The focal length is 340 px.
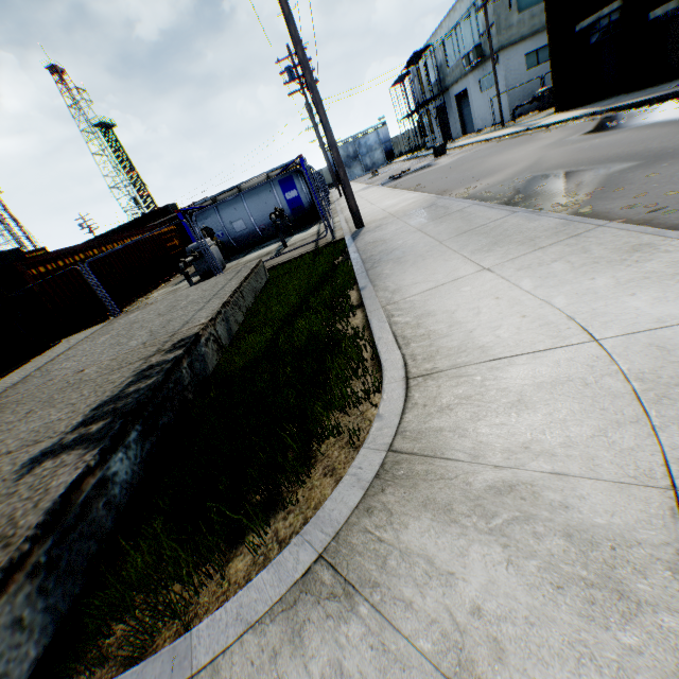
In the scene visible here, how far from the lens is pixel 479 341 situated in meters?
2.85

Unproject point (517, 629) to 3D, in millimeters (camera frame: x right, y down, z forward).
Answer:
(639, 1044, 1222)

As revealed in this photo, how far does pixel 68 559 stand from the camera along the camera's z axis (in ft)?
7.02

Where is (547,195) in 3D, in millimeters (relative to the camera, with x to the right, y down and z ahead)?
(3977, -2742, 6477)

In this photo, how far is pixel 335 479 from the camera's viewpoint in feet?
7.83

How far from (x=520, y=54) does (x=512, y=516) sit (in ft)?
115

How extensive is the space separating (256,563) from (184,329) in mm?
3833

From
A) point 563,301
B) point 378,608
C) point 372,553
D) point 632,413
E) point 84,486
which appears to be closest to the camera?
point 378,608

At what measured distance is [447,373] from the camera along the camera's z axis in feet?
8.64

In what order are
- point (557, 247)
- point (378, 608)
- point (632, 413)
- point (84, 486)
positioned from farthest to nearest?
point (557, 247) > point (84, 486) > point (632, 413) > point (378, 608)

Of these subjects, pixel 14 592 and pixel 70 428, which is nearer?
pixel 14 592

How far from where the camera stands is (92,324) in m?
12.7

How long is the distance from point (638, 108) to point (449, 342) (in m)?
14.2

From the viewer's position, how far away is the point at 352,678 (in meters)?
1.28

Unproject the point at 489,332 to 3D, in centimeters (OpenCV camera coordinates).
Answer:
(128, -6, 290)

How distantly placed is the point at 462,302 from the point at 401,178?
71.4 ft

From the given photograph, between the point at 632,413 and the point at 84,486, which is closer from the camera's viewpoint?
the point at 632,413

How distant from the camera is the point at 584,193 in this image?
579cm

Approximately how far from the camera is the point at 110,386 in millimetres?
3936

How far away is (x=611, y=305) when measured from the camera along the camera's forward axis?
2605 millimetres

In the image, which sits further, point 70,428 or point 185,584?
point 70,428

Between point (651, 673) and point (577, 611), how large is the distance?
0.68 ft

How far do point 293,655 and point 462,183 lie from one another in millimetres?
12964
